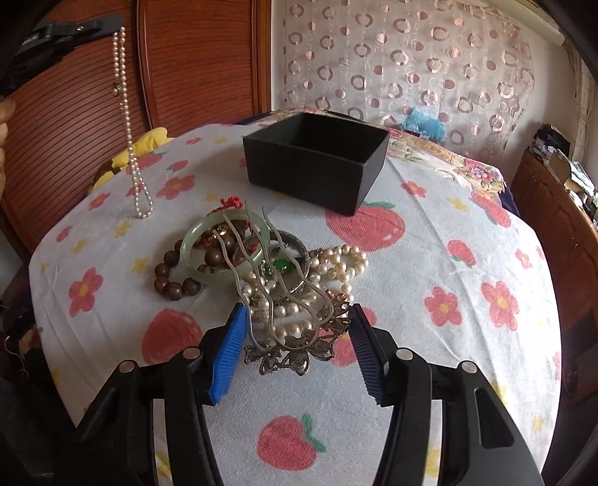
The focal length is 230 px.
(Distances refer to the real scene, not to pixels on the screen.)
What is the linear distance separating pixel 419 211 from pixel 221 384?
0.238m

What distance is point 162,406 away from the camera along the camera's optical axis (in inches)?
3.93

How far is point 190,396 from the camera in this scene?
0.176 ft

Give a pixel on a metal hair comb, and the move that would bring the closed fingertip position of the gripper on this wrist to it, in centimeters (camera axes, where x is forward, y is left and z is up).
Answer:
[293,360], offset (-1.0, 0.4, -2.5)

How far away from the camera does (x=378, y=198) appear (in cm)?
23.5

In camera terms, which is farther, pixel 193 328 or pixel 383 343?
pixel 193 328

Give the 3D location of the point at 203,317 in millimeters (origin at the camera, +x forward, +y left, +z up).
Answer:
(143, 64, -45)

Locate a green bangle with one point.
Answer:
(194, 249)

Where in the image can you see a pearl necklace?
(129, 123)

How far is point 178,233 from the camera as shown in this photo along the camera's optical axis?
19.8cm

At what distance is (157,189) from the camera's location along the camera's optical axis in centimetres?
25.3

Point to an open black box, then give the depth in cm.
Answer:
(318, 157), 18.4 cm

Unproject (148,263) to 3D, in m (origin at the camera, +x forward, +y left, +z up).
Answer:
(0.172, 0.132, -0.010)

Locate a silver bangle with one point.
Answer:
(299,258)

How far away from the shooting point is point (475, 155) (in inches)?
54.71

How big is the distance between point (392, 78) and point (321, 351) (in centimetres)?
209.5

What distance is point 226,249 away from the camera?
16.4 centimetres

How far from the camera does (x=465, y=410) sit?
0.142ft

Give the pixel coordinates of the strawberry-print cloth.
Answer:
(430, 262)

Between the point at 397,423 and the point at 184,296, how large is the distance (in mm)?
155

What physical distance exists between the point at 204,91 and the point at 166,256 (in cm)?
105.8

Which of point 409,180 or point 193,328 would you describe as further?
point 409,180

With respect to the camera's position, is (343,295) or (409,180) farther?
(409,180)
